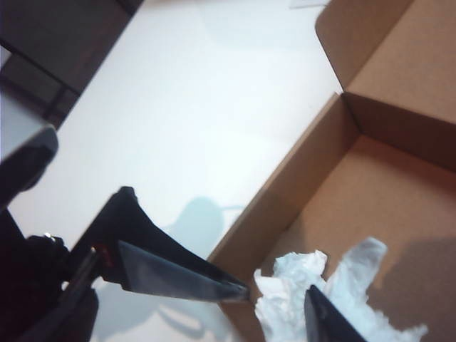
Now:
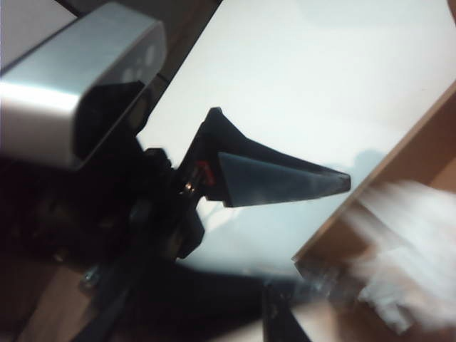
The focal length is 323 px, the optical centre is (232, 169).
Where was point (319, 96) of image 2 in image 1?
[213, 123]
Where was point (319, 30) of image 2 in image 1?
[212, 62]
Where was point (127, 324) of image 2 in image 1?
on the gripper
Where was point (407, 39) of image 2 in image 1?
[282, 73]
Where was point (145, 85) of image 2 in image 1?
moved
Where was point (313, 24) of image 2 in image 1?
[206, 56]
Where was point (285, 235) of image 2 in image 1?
hidden
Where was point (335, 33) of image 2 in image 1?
[225, 66]
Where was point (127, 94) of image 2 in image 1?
moved
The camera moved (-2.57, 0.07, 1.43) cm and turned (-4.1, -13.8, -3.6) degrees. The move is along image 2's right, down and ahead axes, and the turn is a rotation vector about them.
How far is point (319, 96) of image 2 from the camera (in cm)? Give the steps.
Same point in image 1: (213, 123)
Lens distortion: small
Corrected for the turn = (213, 123) rotated by (4.1, 13.8, 3.6) degrees = (296, 99)
Parallax in x = 296 - 319 = -23 px
Pixels from centre = 296 - 232 = 64 px
Depth = (focal length * move right - pixels from centre * move ahead) / parallax = (323 * (-2.57) - 64 * 1.43) / (-23) = (-830.11 - 91.52) / (-23) = -921.63 / (-23) = 40.1 cm
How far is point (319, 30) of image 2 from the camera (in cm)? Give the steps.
Same point in image 1: (212, 62)
Lens distortion: small
Corrected for the turn = (212, 62) rotated by (4.1, 13.8, 3.6) degrees = (299, 35)
Parallax in x = 299 - 319 = -20 px
Pixels from centre = 299 - 232 = 67 px
Depth = (focal length * move right - pixels from centre * move ahead) / parallax = (323 * (-2.57) - 67 * 1.43) / (-20) = (-830.11 - 95.81) / (-20) = -925.92 / (-20) = 46.3 cm
